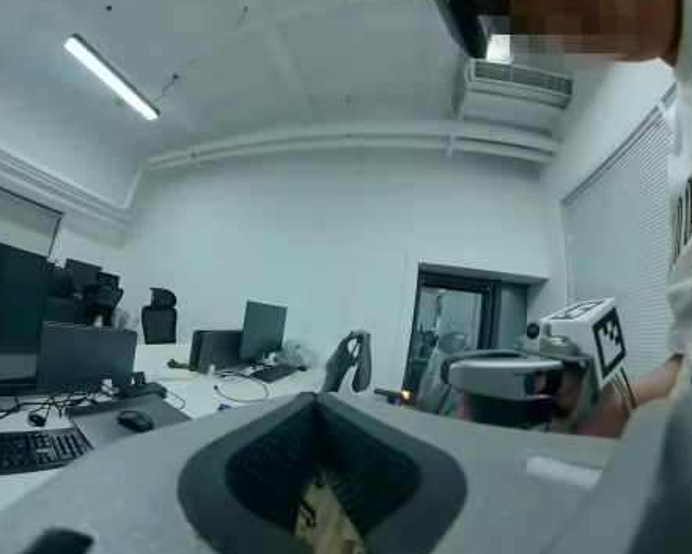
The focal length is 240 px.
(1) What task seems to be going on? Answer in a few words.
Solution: Handling a gripper device in an office
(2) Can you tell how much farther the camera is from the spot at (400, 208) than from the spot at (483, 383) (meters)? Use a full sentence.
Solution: The extra depth of the spot at (400, 208) over the spot at (483, 383) is 2.04 metres.
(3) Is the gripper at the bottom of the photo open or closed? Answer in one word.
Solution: Open
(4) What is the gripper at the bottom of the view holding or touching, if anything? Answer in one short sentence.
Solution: It doesn't appear to be holding anything.
